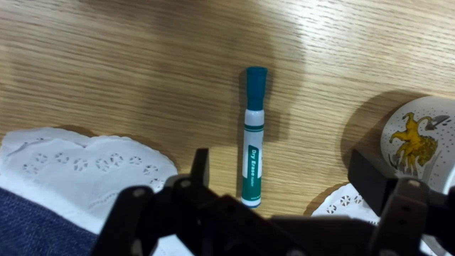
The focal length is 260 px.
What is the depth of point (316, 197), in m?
0.269
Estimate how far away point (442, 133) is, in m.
0.188
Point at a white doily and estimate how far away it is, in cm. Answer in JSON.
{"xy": [68, 170], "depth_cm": 24.2}
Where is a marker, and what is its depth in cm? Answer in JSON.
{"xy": [256, 72], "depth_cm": 20.6}
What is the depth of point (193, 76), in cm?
21.9
